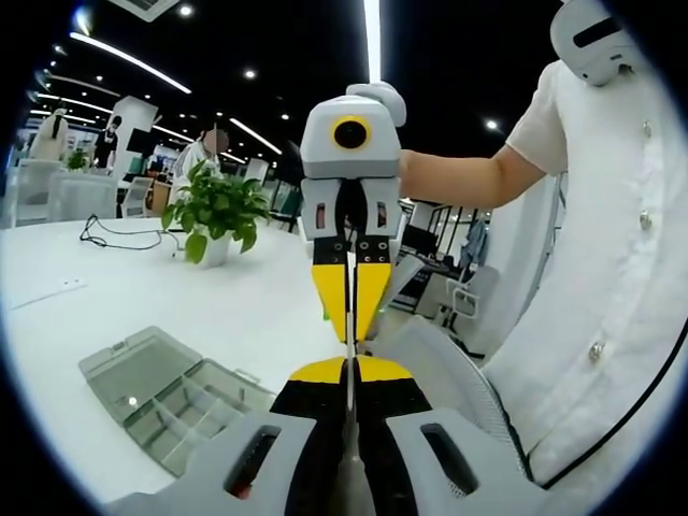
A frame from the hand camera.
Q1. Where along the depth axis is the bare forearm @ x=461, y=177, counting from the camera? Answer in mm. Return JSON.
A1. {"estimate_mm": 284}

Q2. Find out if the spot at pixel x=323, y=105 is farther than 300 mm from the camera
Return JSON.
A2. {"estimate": false}

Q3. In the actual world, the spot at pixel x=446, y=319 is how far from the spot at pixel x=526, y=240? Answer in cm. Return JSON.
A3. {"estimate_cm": 144}

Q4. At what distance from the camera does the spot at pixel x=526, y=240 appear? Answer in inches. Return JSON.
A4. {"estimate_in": 69}

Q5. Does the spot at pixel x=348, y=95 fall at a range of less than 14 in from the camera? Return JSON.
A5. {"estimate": true}

